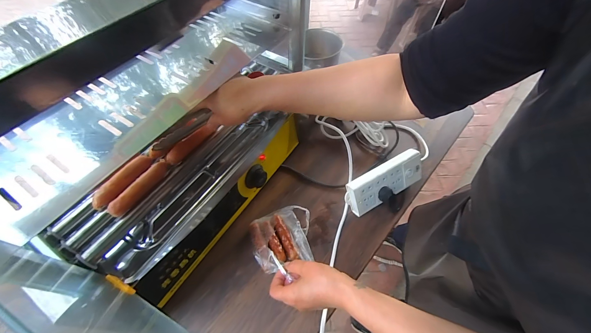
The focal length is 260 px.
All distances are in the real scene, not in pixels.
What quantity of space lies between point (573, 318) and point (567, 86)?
0.584 feet

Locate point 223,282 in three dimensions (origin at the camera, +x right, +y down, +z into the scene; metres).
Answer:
(-0.144, 0.231, 0.517)

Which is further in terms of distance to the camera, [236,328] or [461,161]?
[461,161]

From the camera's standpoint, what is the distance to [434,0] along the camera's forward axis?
371 mm

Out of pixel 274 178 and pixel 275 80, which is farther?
pixel 274 178

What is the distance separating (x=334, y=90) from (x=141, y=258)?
40.3 centimetres

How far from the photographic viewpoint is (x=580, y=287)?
19.6 centimetres

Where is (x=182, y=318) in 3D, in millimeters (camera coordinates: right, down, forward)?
(-209, 281, 478)

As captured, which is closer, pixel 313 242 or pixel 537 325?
pixel 537 325

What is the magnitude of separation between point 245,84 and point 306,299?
1.067ft

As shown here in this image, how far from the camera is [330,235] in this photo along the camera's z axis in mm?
572

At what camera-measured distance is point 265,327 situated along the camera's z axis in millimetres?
481

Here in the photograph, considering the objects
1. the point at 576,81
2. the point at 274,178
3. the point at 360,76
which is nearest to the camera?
the point at 576,81

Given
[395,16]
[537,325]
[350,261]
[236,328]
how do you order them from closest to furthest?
[537,325], [236,328], [350,261], [395,16]

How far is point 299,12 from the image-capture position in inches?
17.61

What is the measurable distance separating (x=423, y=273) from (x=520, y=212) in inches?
17.77

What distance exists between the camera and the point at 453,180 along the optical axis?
1.492 m

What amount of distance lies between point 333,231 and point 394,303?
232 mm

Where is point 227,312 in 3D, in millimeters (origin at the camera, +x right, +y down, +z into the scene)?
(-130, 277, 491)

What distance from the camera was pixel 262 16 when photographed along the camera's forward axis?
1.541ft

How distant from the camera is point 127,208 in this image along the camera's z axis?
0.401 meters

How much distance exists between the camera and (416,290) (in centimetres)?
61.9

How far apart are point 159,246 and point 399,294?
1085mm
